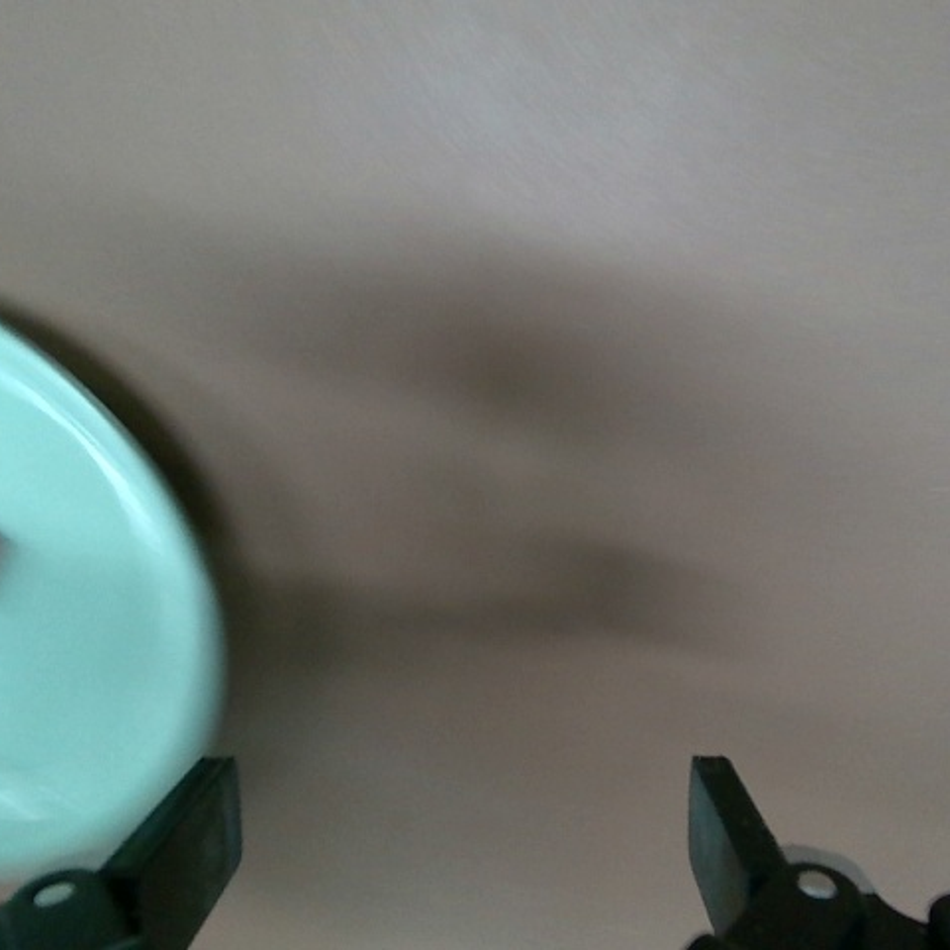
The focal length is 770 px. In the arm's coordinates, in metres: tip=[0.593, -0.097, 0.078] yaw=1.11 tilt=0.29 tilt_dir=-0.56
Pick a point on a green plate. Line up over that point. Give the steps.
Green plate: at (14, 652)
Going straight down, the gripper lands at: (489, 582)
Error right in the picture ≈ -0.153 m
Error up in the picture ≈ -0.020 m
Picture right, in the arm's axes = (cos(yaw), sin(yaw)) = (cos(1.11), sin(1.11)) = (0.445, 0.896)
Picture up, in the arm's axes = (-sin(yaw), cos(yaw)) = (-0.896, 0.445)
Move = error right * picture right + error up * picture up = -0.153 * (0.445, 0.896) + (-0.020) * (-0.896, 0.445) = (-0.050, -0.146) m
Goal = tip + move = (0.593, -0.097) + (-0.050, -0.146) = (0.543, -0.243) m
Distance to move = sqrt((-0.050)^2 + (-0.146)^2) = 0.154 m
Lined up to begin with (within 0.02 m)? 0.154 >= 0.02, so no
